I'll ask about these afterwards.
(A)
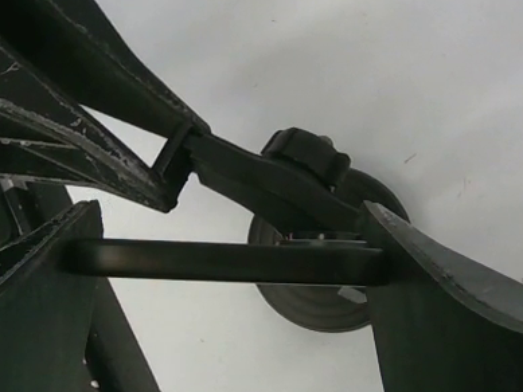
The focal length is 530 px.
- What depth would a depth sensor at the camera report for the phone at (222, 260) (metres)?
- 0.113 m.
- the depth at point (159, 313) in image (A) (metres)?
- 0.392 m.
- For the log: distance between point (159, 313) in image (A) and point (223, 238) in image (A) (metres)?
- 0.073 m.
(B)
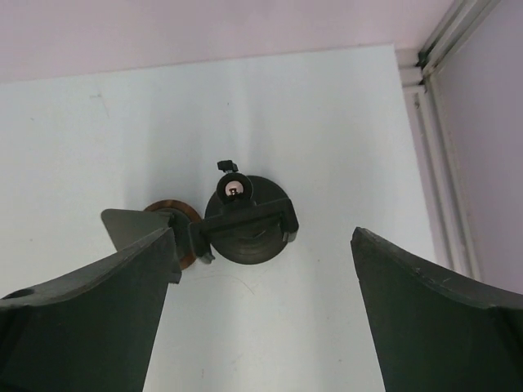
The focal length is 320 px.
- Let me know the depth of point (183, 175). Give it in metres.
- 0.426 m.
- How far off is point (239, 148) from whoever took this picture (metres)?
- 0.432 m.
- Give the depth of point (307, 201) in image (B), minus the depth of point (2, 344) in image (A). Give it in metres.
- 0.331 m.
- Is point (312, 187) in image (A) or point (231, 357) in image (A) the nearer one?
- Point (312, 187) in image (A).
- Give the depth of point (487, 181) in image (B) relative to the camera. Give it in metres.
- 0.393 m.
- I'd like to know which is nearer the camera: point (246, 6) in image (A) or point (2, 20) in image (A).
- Point (2, 20) in image (A).
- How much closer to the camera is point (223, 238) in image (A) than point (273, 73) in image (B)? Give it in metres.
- 0.062 m.
